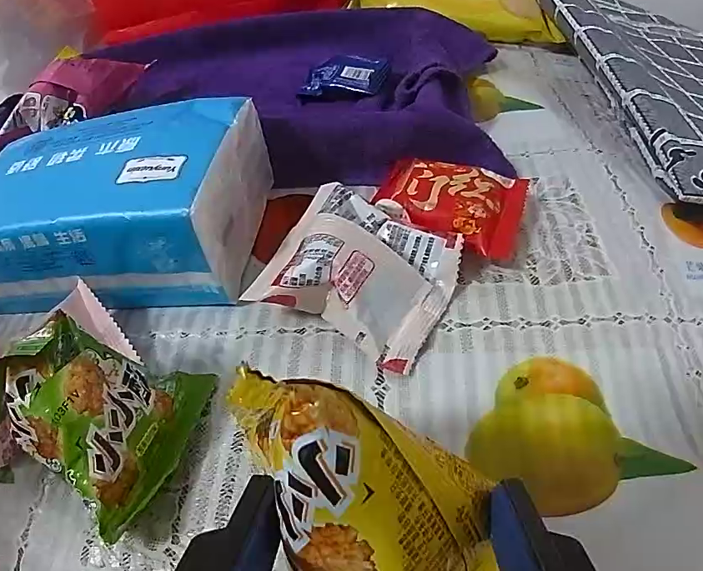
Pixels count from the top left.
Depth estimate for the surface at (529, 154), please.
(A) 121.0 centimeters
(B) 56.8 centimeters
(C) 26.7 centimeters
C
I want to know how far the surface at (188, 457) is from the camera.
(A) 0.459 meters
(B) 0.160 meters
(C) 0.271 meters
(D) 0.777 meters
B
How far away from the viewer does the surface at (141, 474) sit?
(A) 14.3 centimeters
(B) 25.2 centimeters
A
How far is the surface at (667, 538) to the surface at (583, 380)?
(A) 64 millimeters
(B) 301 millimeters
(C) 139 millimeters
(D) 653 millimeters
A
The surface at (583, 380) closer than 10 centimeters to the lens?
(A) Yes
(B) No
B
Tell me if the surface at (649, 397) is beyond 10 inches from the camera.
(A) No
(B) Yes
A
